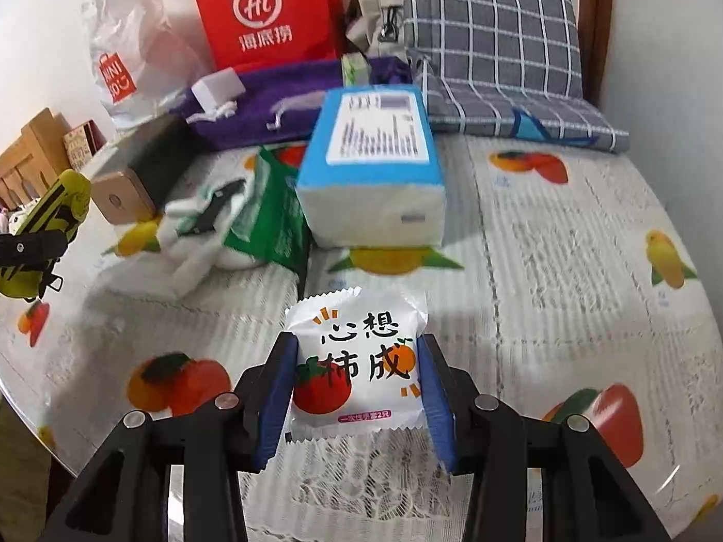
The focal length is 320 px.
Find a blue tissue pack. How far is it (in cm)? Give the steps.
Position in the image: (371, 168)
Endpoints: (300, 167), (439, 164)
Span in the image = √((439 − 300)² + (167 − 164)²) = 139 px
Real span ≈ 8.6 cm
Distance from the camera = focal length × real span / span in the image = 320 × 8.6 / 139 = 19.8 cm
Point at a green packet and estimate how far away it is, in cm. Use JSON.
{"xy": [268, 214], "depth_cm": 21.2}
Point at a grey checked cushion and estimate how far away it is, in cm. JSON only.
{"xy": [495, 33], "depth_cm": 32.5}
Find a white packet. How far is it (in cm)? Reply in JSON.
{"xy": [358, 369], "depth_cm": 11.1}
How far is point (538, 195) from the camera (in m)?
0.238
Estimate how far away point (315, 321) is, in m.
0.128
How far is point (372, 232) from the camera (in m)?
0.205
